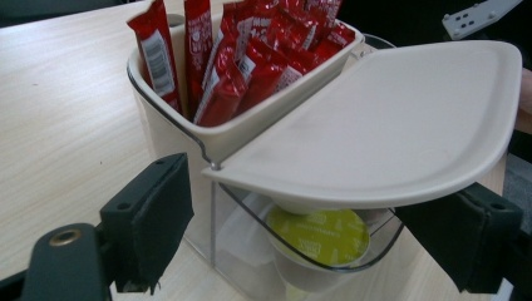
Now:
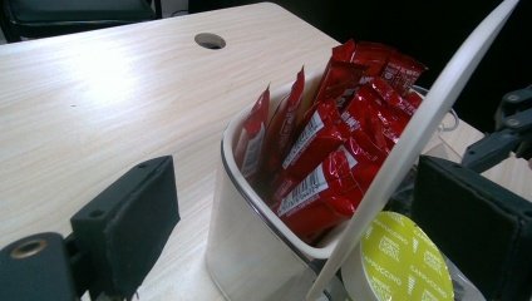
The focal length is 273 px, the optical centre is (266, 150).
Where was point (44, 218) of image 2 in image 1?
[6, 181]
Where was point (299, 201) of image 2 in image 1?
[203, 103]
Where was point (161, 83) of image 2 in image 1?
[123, 60]
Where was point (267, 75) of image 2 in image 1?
hidden
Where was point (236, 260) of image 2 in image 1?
hidden
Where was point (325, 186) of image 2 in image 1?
[217, 80]
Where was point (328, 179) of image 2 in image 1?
[219, 73]
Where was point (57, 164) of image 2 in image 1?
[18, 135]
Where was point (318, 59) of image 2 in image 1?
hidden
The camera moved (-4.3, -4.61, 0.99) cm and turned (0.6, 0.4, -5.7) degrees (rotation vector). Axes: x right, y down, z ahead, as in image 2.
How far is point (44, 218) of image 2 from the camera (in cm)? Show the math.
Match in image 1: (6, 181)
Lens distortion: small
Corrected for the turn = (6, 181) rotated by (-0.6, -0.4, 5.7) degrees = (0, 158)
Shift in y = 158 - 218 = -60 px
Pixels from centre = 158 - 150 = 8 px
Depth = (focal length * move down - pixels from centre * move ahead) / shift = (273 * (-4.61) - 8 * 0.99) / (-60) = (-1258.53 - 7.92) / (-60) = -1266.45 / (-60) = 21.1 cm
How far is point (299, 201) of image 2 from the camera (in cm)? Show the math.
Match in image 1: (203, 103)
Lens distortion: small
Corrected for the turn = (203, 103) rotated by (-0.6, -0.4, 5.7) degrees = (206, 100)
Shift in y = 100 - 201 = -101 px
Pixels from centre = 100 - 150 = -50 px
Depth = (focal length * move down - pixels from centre * move ahead) / shift = (273 * (-4.61) - (-50) * 0.99) / (-101) = (-1258.53 - (-49.5)) / (-101) = -1209.03 / (-101) = 12.0 cm
